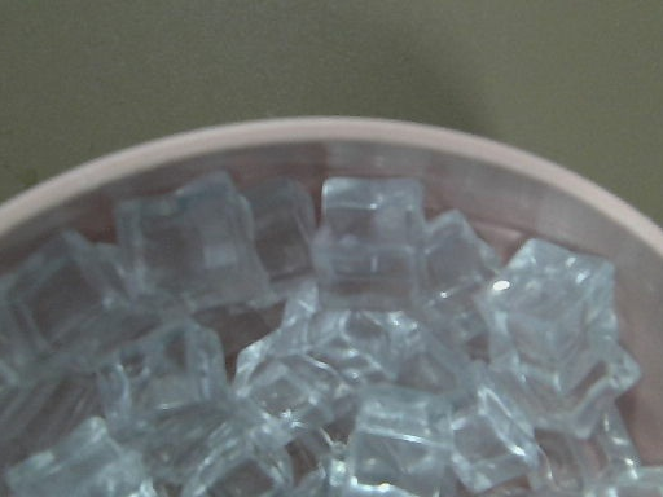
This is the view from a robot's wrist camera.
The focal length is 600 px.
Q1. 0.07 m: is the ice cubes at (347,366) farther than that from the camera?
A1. yep

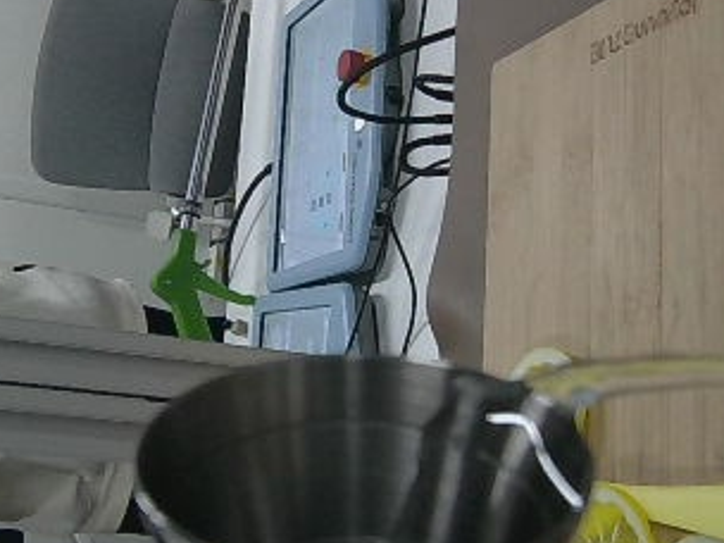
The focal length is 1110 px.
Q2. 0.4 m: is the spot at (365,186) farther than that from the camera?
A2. yep

